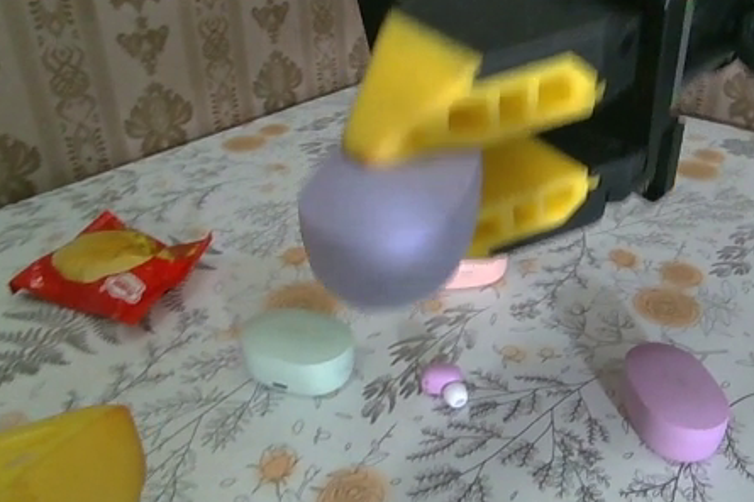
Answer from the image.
Pulling the pale purple charging case @ (676, 407) toward the side edge of the photo it's farthest from: right or left?
Options: right | left
Answer: left
If the pale purple charging case @ (676, 407) were pushed directly toward the centre of the photo, which way would it move in the image, right or left?
Options: left | right
Answer: left
